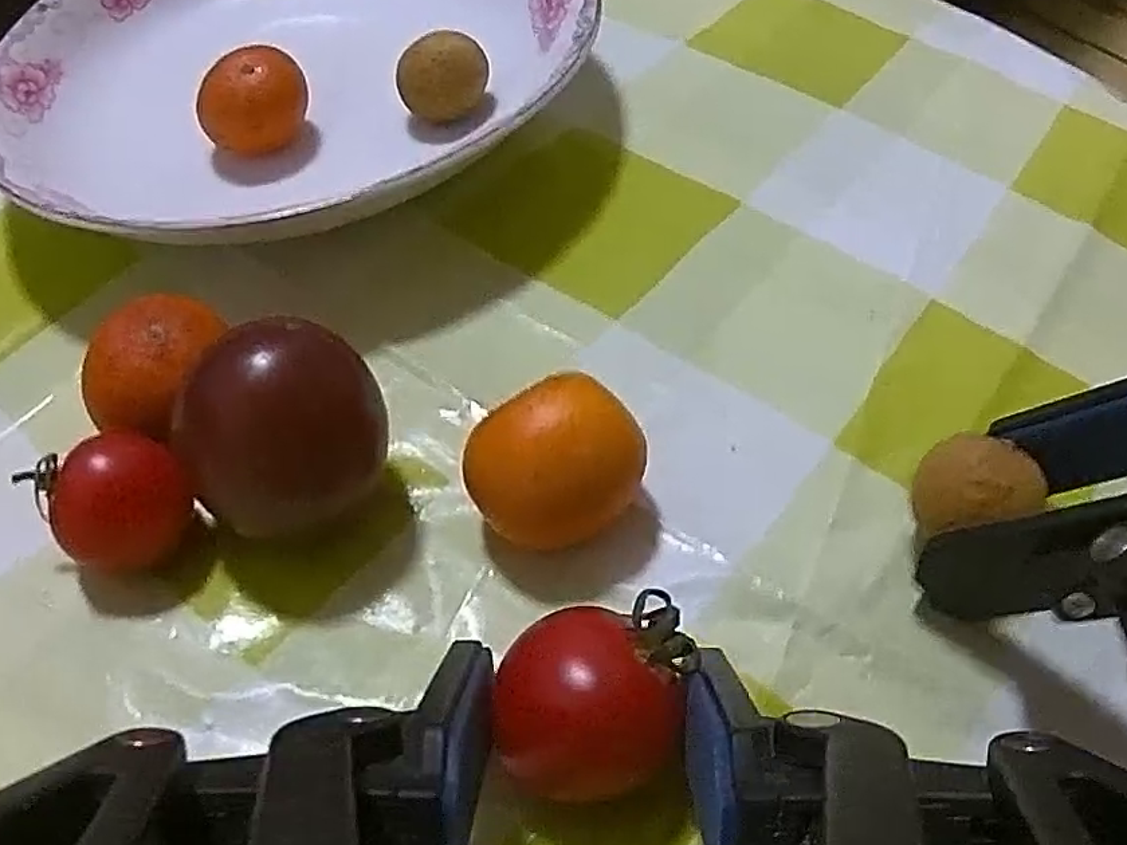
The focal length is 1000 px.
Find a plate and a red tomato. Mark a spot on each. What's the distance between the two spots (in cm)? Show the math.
Plate: pixel (83, 137), depth: about 25.5 cm
Red tomato: pixel (586, 707), depth: about 13.6 cm
Gap across the image: about 19.2 cm
Depth gap = 25.5 - 13.6 = 11.9 cm
Distance = sqrt(gap across the image^2 + depth gap^2) = sqrt(19.2^2 + 11.9^2) = 22.6 cm
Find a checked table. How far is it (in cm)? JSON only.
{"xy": [848, 258], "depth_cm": 24.0}
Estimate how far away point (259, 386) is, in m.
0.166
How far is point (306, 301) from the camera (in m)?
0.230
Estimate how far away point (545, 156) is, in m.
0.264
